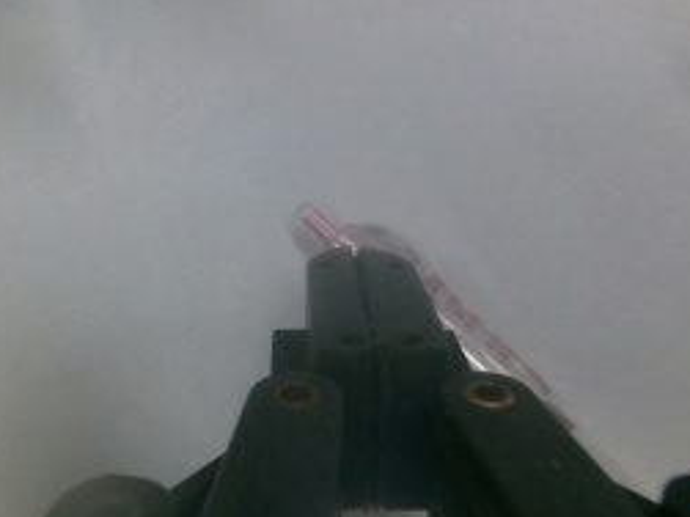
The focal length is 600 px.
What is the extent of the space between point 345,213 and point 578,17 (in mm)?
89

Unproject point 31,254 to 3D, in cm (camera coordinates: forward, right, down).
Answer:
(12.8, -7.0, -0.1)

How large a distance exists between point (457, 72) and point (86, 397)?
0.117 meters

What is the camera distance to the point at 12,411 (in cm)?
11.2

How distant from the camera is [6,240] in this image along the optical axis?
12.9 centimetres

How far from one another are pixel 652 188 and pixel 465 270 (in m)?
0.049

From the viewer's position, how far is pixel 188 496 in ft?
0.197

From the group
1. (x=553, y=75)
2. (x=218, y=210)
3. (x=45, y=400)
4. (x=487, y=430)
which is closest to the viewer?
(x=487, y=430)

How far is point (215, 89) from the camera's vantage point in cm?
15.1

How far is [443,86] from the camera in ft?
0.501

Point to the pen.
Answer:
(432, 295)

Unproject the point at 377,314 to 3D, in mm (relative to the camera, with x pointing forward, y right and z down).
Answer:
(83, 4, 8)

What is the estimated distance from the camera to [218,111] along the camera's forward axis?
147 mm

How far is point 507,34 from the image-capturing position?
0.162m

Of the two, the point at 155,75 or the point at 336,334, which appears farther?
the point at 155,75

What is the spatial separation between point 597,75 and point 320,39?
7.2 centimetres

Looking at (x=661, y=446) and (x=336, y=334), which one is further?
(x=661, y=446)

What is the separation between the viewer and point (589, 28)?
0.537 ft
